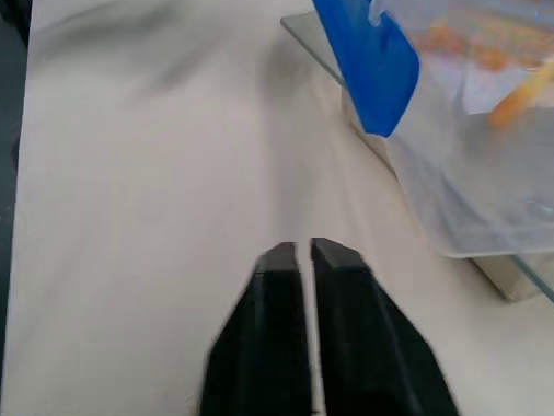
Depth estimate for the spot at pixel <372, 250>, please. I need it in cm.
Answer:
The camera is 17.1 centimeters from the spot at pixel <372, 250>.
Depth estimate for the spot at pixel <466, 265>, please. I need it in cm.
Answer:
The camera is 15.9 centimeters from the spot at pixel <466, 265>.
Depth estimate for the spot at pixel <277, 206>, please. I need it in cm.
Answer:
The camera is 19.6 centimeters from the spot at pixel <277, 206>.
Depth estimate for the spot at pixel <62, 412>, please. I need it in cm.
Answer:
The camera is 13.1 centimeters from the spot at pixel <62, 412>.
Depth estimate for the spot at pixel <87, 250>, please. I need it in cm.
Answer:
The camera is 17.8 centimeters from the spot at pixel <87, 250>.
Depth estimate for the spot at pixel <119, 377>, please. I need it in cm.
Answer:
The camera is 13.9 centimeters from the spot at pixel <119, 377>.
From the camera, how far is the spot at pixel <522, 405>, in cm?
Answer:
12.2 centimeters or so.
